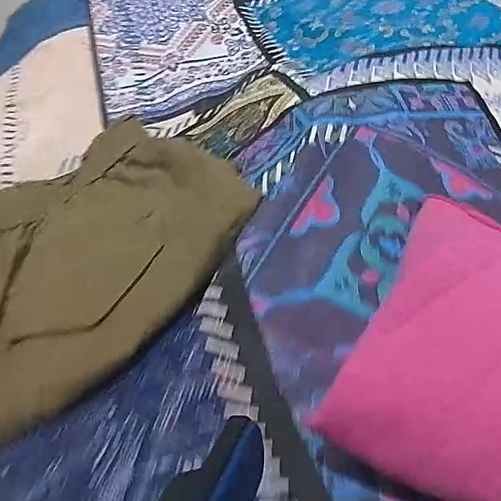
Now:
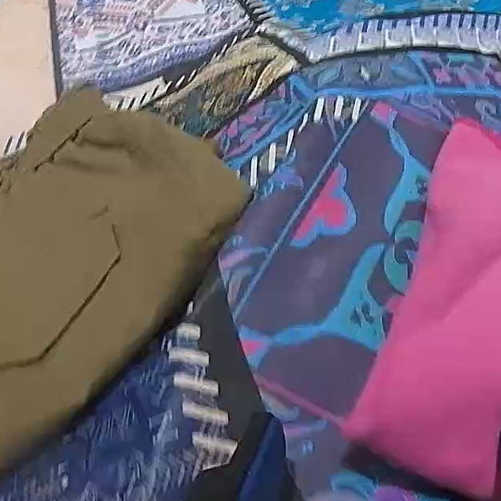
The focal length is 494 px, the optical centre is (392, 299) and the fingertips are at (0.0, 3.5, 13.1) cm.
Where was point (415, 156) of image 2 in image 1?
[389, 168]
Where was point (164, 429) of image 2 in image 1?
[191, 362]
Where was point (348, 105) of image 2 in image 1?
[336, 130]
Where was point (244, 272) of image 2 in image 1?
[254, 252]
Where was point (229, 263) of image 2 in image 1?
[243, 246]
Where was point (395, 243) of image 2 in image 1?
[369, 232]
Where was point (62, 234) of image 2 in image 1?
[115, 233]
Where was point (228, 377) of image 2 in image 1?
[241, 325]
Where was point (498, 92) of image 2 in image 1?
[465, 114]
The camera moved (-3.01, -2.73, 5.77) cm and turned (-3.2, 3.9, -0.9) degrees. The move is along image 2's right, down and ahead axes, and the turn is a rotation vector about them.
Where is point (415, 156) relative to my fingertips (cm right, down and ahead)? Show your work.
Match in image 1: (389, 168)
Lens distortion: small
Corrected for the turn = (389, 168) rotated by (3.2, -3.9, 0.9) degrees = (357, 137)
Parallax in x = 357 - 415 = -58 px
Pixels from centre = 357 - 392 = -35 px
Depth = (focal length * move right - pixels from centre * move ahead) / parallax = (494 * (-3.01) - (-35) * 5.77) / (-58) = (-1486.94 - (-201.95)) / (-58) = -1284.99 / (-58) = 22.2 cm
Right of the camera ≈ 1.0 cm
Down from the camera ≈ -6.6 cm
Offset = (right, down, depth) - fingertips = (1.0, -6.6, 22.2) - (0.0, 3.5, 13.1) = (1.0, -10.1, 9.1) cm
Is that point where the fingertips would close? no
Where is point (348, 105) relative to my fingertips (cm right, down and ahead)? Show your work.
Match in image 1: (336, 130)
Lens distortion: significant, but it mostly cancels in the depth
Corrected for the turn = (336, 130) rotated by (3.2, -3.9, 0.9) degrees = (303, 95)
Parallax in x = 303 - 348 = -45 px
Pixels from centre = 303 - 392 = -89 px
Depth = (focal length * move right - pixels from centre * move ahead) / parallax = (494 * (-3.01) - (-89) * 5.77) / (-45) = (-1486.94 - (-513.53)) / (-45) = -973.41 / (-45) = 21.6 cm
Right of the camera ≈ -2.1 cm
Down from the camera ≈ -9.0 cm
Offset = (right, down, depth) - fingertips = (-2.1, -9.0, 21.6) - (0.0, 3.5, 13.1) = (-2.1, -12.5, 8.5) cm
Is that point where the fingertips would close? no
